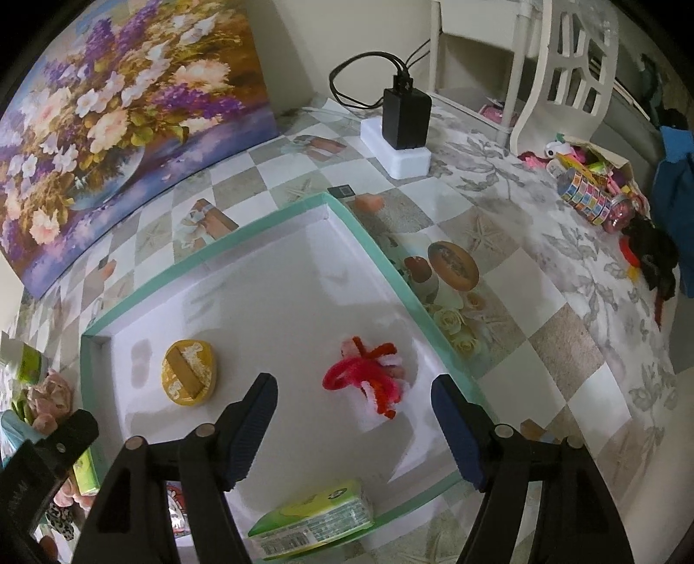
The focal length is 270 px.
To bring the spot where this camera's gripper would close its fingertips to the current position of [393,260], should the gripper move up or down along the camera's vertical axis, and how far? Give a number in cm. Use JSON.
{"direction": "up", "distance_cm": 7.4}

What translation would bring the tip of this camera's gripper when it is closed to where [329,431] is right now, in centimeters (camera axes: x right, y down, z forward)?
(-1.5, 4.4, 2.7)

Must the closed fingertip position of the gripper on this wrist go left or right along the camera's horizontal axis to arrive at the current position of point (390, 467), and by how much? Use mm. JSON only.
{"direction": "right", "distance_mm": 23}

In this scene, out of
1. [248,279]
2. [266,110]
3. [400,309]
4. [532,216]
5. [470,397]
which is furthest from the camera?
[266,110]

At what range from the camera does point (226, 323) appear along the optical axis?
7.62 inches

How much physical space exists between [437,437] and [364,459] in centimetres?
4.8

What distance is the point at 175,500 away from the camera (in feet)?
0.38

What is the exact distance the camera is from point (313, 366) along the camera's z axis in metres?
0.18

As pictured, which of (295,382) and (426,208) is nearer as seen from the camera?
(295,382)

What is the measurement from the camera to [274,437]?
155 millimetres

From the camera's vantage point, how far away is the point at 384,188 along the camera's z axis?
26.3 centimetres

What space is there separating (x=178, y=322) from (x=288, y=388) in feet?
0.39

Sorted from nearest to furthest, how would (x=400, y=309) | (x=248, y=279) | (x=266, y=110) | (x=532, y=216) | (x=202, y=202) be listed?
(x=400, y=309) → (x=248, y=279) → (x=532, y=216) → (x=202, y=202) → (x=266, y=110)

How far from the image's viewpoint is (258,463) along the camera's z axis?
0.480ft

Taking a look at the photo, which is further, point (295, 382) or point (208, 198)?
point (208, 198)

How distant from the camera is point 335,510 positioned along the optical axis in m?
0.10

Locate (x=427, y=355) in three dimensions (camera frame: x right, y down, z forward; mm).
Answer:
(52, 34, 174)

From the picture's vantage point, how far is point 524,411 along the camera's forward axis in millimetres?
155

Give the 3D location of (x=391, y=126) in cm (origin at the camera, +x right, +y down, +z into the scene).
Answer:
(4.2, -19.0, 23.5)

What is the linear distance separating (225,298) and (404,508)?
200 millimetres

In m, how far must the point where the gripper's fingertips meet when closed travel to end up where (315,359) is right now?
0.06

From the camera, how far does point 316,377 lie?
0.17 metres

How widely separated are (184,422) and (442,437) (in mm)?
184

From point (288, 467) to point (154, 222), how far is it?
12.83 inches

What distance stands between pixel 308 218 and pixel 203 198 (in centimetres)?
16.1

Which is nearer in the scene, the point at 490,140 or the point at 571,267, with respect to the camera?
the point at 571,267

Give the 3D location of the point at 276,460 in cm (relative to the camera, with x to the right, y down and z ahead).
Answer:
(-4.9, 10.1, 14.8)
